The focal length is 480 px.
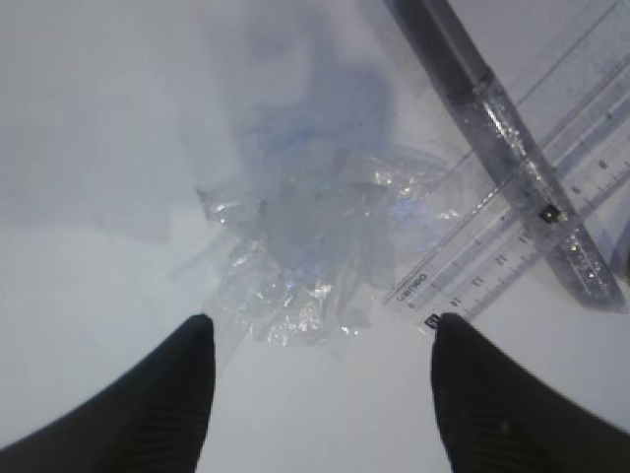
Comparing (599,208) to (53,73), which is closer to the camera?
(53,73)

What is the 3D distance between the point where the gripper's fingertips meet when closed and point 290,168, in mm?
60

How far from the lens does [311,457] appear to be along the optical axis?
0.21 metres

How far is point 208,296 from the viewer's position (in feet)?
0.57

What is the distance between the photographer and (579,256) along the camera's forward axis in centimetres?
16.4

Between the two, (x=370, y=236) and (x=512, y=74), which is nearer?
(x=512, y=74)

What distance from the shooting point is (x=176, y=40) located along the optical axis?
137 millimetres

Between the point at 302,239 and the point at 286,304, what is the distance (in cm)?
2.7

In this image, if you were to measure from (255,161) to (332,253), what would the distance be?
0.04 m

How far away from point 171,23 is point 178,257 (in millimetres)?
74

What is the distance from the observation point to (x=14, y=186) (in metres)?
0.15

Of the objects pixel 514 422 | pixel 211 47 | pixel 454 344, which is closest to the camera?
pixel 514 422

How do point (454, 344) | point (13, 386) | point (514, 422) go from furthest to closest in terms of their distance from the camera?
point (13, 386)
point (454, 344)
point (514, 422)

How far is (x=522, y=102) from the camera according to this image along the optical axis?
0.482 feet

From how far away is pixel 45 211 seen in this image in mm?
157

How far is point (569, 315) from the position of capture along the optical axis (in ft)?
0.60

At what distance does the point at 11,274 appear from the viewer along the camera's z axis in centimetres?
16.7

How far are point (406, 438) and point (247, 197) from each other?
4.99 inches

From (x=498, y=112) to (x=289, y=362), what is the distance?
0.12 metres

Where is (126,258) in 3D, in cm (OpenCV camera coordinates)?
(-6.5, 1.3, 16.6)

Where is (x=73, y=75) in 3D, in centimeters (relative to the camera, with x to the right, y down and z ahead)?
(-7.0, -4.2, 14.0)

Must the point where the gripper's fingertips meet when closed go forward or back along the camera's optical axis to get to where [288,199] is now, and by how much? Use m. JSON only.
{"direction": "forward", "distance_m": 0.038}

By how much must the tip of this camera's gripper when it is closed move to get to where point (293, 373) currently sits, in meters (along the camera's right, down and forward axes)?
(-0.011, 0.028, 0.070)

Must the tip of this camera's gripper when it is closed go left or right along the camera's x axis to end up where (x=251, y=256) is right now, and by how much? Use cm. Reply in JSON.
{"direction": "left", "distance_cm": 2.5}

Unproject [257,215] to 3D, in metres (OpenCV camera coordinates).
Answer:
(-0.019, -0.002, 0.161)

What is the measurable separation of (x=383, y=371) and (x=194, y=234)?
0.09 m

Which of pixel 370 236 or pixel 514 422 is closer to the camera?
pixel 514 422
